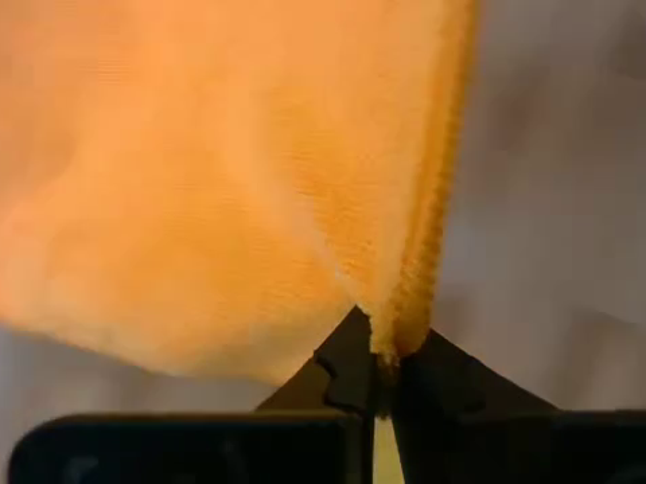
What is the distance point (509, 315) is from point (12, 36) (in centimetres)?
31.8

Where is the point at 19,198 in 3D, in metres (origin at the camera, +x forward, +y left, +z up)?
(0.249, 0.170, 0.024)

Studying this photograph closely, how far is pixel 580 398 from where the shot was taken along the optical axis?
227 mm

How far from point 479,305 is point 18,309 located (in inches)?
9.88

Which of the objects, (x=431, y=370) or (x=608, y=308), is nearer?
(x=431, y=370)

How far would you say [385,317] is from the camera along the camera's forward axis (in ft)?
0.287

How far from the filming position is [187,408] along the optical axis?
243mm

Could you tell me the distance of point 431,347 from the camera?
7.8cm

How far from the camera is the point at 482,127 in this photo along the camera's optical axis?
0.788 feet

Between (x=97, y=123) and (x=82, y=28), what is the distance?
54 mm

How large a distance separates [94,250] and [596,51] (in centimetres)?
29.9

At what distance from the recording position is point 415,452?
7.4 centimetres

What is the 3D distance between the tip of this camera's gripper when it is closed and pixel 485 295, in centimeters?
14.6

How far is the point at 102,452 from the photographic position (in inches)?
1.41

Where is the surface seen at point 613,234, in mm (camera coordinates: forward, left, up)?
(231, -158, 4)

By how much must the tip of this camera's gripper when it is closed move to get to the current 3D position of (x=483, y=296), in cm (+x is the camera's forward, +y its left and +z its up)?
(12.5, -7.4, -1.0)

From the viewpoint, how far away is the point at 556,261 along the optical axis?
0.232 metres

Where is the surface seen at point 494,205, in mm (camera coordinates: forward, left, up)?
(237, -95, 20)

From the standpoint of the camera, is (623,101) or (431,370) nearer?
(431,370)

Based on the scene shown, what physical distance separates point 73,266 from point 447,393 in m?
0.233

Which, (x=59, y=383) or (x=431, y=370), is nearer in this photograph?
(x=431, y=370)

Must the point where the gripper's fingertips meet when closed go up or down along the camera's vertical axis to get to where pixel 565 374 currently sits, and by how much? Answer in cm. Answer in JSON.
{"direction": "down", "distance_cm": 5.2}

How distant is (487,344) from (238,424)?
224 mm

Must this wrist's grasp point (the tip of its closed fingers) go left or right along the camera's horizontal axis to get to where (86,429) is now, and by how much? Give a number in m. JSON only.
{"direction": "left", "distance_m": 0.033}

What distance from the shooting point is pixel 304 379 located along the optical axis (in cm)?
6.7
